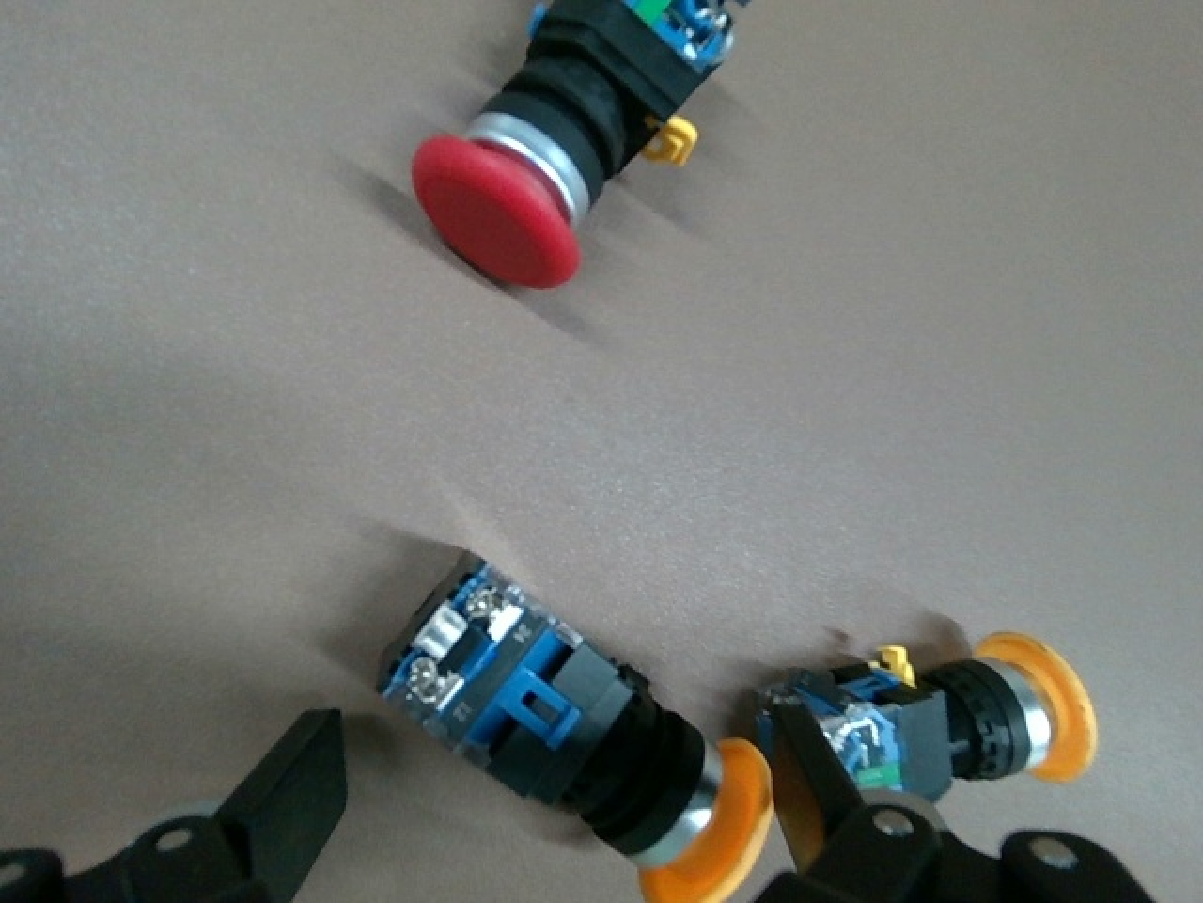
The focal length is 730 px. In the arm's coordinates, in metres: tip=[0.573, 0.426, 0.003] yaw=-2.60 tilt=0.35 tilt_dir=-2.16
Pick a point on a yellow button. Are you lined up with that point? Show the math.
Yellow button: pixel (546, 712)
Where the gripper would land: (557, 719)
Error right in the picture: about -0.010 m
Error up in the picture: about 0.012 m
Picture right, in the arm's axes = (cos(yaw), sin(yaw)) = (cos(-2.60), sin(-2.60)) = (-0.857, -0.516)
Picture up, in the arm's axes = (-sin(yaw), cos(yaw)) = (0.516, -0.857)
Move = error right * picture right + error up * picture up = -0.010 * (-0.857, -0.516) + 0.012 * (0.516, -0.857) = (0.015, -0.005) m
Target = tip + move = (0.573, 0.426) + (0.015, -0.005) = (0.588, 0.421) m
Distance to move = sqrt(0.015^2 + (-0.005)^2) = 0.016 m
Lined up (within 0.02 m)? 0.016 < 0.02, so yes
